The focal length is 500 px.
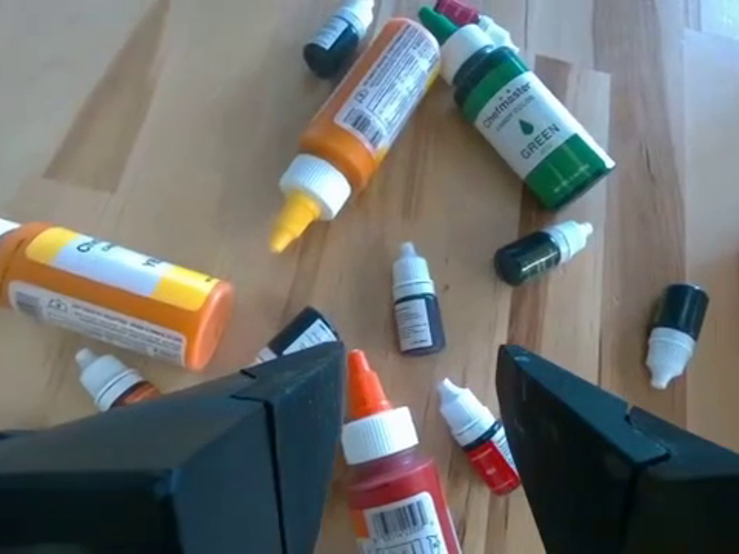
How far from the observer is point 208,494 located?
4.3cm

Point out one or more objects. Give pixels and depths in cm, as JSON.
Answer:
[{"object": "red bottle", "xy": [385, 460], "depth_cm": 17.3}]

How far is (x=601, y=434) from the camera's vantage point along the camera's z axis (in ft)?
0.214

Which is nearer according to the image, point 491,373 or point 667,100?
point 491,373

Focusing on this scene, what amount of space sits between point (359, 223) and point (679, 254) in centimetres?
16.2

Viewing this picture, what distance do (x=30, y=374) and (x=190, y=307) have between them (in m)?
0.077

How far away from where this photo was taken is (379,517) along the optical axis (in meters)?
0.166

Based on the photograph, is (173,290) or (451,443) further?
(451,443)

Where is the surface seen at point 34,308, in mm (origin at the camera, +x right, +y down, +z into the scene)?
(-118, 11, 177)

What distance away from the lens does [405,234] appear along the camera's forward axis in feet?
0.759

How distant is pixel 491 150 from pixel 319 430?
203mm

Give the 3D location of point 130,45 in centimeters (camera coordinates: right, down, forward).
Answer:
(-11.5, -11.1, 24.1)

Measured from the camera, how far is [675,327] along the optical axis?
21.8 centimetres

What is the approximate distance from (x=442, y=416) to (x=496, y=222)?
95mm

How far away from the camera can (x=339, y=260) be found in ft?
0.734

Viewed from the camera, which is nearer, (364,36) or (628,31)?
(364,36)

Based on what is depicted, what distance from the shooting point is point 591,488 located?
6.7 cm

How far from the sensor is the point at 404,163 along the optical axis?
24.2 cm
